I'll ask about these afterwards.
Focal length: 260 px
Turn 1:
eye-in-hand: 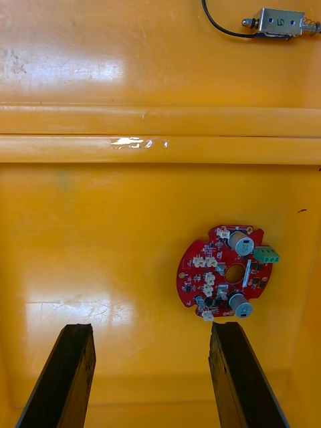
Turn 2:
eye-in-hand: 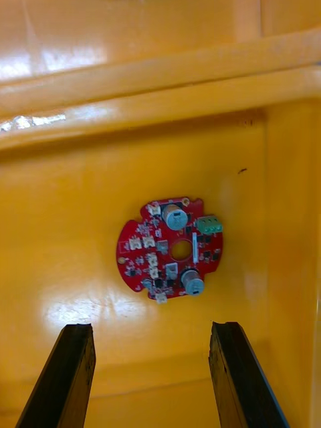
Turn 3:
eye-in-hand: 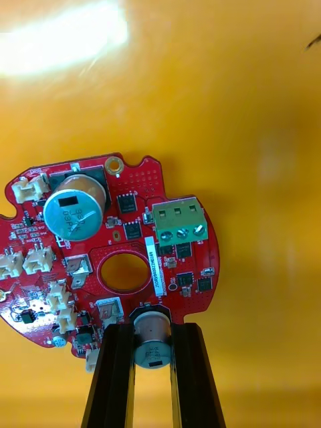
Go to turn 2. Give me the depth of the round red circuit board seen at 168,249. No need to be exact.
Roughly 215 millimetres
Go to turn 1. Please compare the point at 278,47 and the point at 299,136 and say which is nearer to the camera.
The point at 299,136
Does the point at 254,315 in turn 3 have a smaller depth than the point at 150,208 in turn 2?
Yes
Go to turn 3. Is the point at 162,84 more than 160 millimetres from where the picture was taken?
No
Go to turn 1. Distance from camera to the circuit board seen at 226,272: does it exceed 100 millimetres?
Yes
